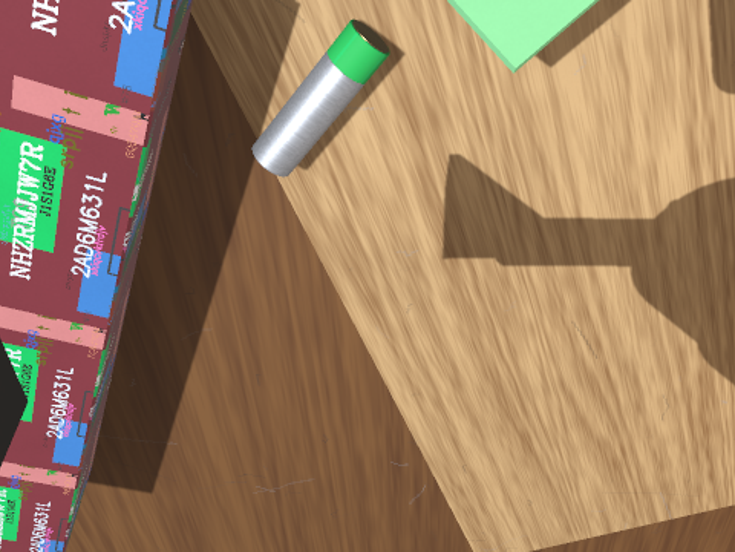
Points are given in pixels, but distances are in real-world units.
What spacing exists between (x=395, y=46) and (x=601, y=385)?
17.3cm

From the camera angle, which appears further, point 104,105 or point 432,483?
point 432,483

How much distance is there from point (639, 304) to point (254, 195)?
0.151 metres

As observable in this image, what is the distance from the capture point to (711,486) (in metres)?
0.359

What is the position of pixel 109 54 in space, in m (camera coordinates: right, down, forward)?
(-0.058, -0.050, 0.166)

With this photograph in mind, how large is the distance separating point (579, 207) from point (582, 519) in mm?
191

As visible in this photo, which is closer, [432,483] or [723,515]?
[432,483]

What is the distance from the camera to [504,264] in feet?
0.880

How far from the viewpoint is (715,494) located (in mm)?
363

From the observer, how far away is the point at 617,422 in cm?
32.6

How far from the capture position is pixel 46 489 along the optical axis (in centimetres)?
26.5

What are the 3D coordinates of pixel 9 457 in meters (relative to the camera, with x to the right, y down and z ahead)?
(-0.123, 0.062, 0.253)

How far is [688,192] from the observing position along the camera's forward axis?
0.252 m

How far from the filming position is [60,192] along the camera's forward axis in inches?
7.40

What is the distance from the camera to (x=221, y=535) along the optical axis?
37.2cm

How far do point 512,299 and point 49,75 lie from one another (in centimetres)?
17.7

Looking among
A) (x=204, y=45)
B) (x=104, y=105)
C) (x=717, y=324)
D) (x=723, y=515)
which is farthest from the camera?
(x=723, y=515)
